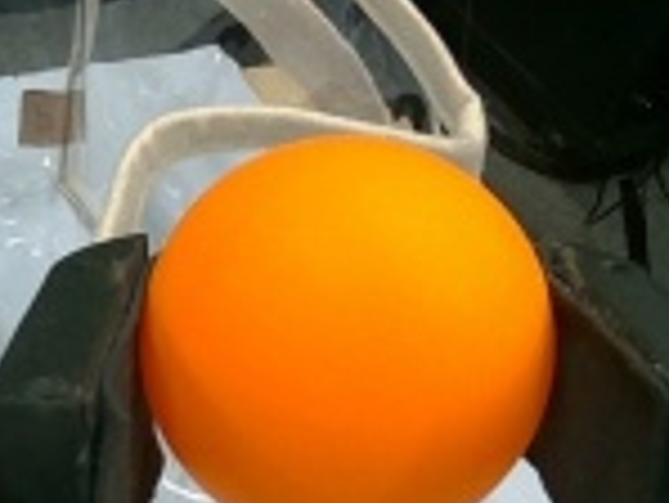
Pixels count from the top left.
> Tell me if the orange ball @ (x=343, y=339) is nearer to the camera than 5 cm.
no
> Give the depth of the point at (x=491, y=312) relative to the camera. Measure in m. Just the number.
0.085
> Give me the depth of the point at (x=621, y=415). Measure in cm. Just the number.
8.0
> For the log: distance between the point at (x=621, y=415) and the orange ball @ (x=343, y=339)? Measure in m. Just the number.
0.023
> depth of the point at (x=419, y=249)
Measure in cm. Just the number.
8.5
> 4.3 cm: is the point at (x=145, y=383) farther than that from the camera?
yes
